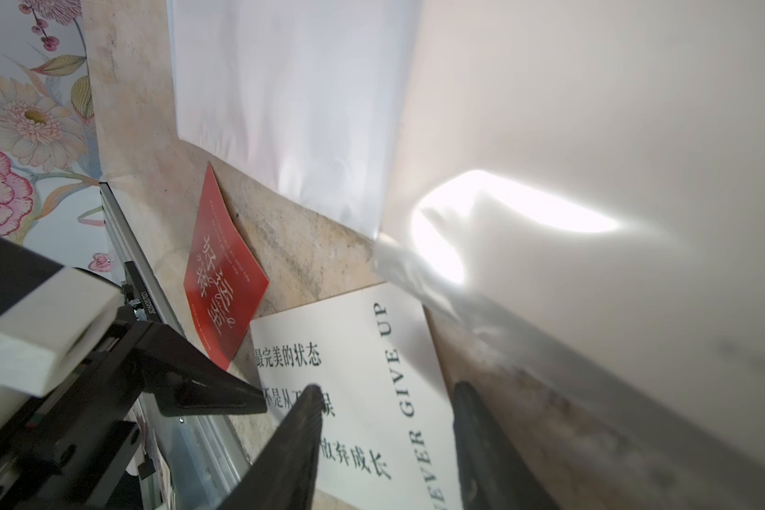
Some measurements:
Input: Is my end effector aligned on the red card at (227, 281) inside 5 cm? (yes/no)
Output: No.
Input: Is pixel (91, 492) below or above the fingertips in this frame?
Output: Below.
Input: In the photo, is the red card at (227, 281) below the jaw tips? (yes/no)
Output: No.
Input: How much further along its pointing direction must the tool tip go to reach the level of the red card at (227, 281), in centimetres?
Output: 11.0 cm.
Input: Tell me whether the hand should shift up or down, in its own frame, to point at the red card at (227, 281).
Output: Down.
